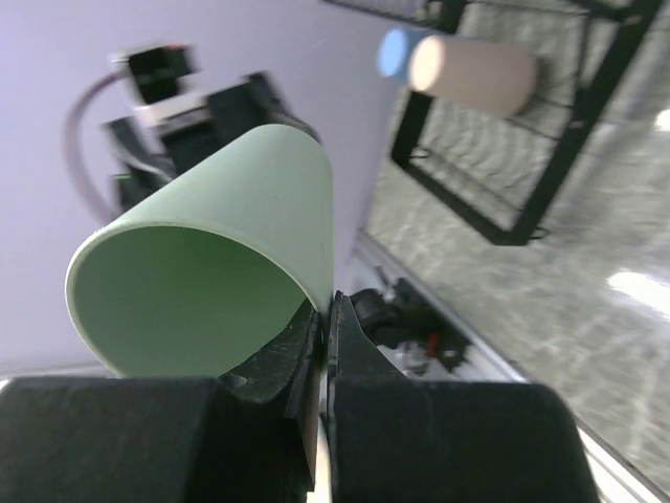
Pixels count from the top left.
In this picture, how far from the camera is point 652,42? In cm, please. Roughly 39.6 cm from the viewpoint.
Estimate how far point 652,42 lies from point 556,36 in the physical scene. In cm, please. Approximately 11.4 cm.
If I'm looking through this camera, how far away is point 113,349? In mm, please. The depth is 140 mm.
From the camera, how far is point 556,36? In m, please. The depth is 0.486 m.
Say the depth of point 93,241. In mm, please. Estimated at 116 mm.
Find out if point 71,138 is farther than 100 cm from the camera no
